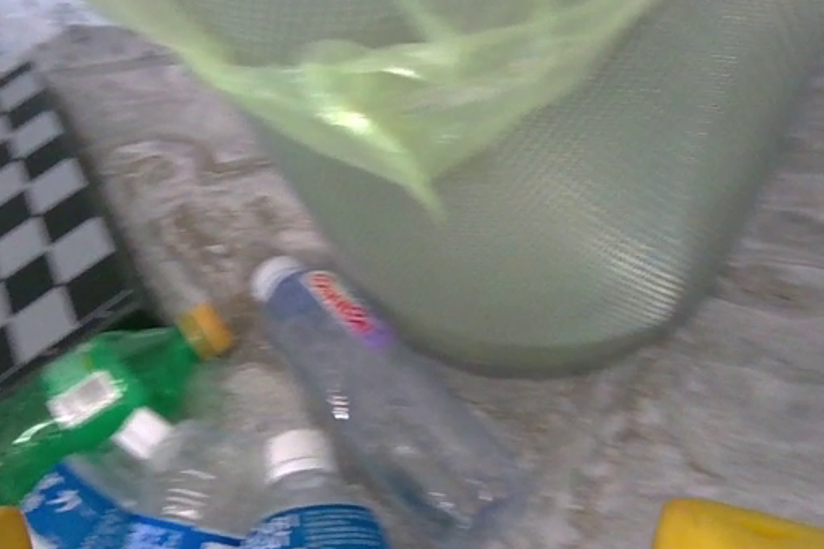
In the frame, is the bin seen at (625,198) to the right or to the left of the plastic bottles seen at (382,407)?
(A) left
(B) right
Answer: B
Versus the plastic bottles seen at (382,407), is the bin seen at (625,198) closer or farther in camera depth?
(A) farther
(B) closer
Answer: B
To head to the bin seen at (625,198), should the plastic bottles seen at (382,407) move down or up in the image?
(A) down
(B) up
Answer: B
